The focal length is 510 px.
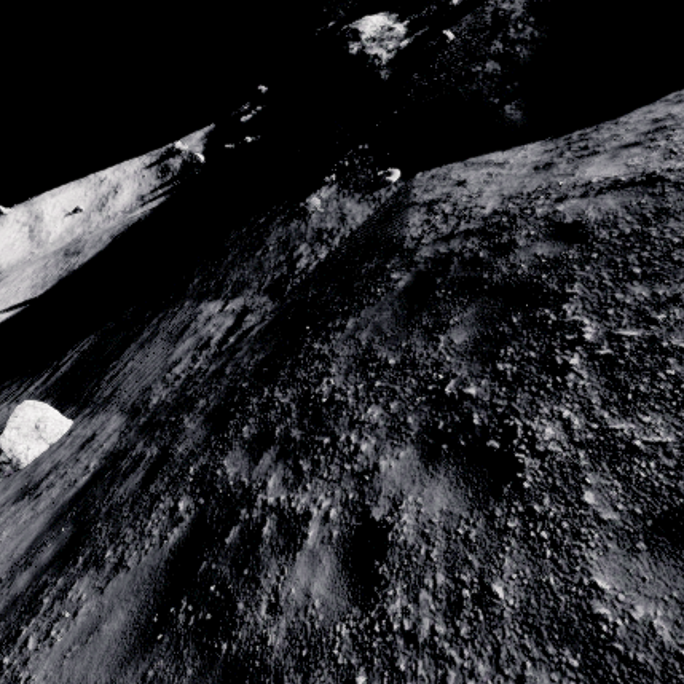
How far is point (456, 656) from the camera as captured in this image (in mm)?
2732

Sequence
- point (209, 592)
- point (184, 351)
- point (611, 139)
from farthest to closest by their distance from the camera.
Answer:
point (184, 351) > point (611, 139) > point (209, 592)

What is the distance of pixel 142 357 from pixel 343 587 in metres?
11.5

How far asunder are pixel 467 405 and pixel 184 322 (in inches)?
438

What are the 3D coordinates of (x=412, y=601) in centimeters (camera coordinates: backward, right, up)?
(-313, 42, -152)

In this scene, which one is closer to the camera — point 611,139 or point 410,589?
point 410,589

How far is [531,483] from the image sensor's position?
3.26 m

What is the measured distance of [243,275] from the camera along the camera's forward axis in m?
14.6

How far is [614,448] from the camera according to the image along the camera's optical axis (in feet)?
10.2

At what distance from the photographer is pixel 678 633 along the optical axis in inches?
87.9

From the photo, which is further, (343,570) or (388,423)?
(388,423)

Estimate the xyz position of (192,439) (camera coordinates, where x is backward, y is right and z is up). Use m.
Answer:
(-6.95, -1.94, -1.24)

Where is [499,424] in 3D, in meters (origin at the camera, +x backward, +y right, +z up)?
(-3.83, 1.19, -0.61)

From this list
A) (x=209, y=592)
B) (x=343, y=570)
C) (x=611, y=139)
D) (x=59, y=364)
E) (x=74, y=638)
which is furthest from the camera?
(x=59, y=364)

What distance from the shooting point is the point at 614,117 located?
9693 mm

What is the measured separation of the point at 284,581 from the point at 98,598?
224 centimetres

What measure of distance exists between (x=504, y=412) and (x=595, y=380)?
70cm

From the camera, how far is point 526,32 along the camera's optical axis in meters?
16.5

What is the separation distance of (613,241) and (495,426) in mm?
2531

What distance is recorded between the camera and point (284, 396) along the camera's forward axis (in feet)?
20.7

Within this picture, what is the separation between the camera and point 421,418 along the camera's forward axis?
443cm

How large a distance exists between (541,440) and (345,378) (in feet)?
8.81

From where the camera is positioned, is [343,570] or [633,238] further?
[633,238]
